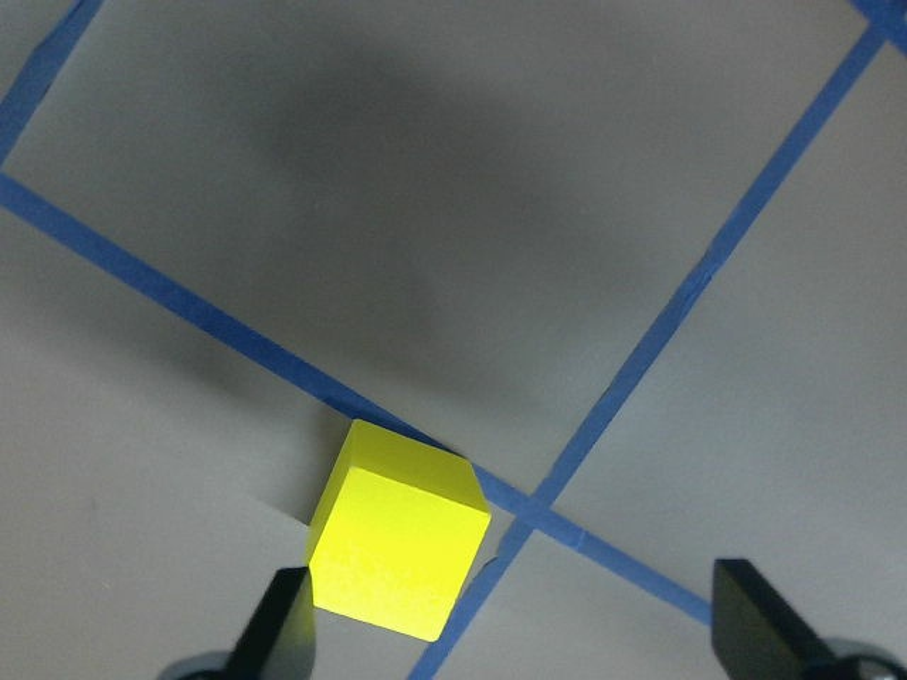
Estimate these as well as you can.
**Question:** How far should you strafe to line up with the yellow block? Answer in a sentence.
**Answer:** The left/right displacement of the yellow block relative to the tool tip is 1.2 inches left.

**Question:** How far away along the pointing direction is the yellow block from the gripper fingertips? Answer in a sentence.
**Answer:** For the fingertips to be even with the yellow block, the arm must advance 1.8 inches.

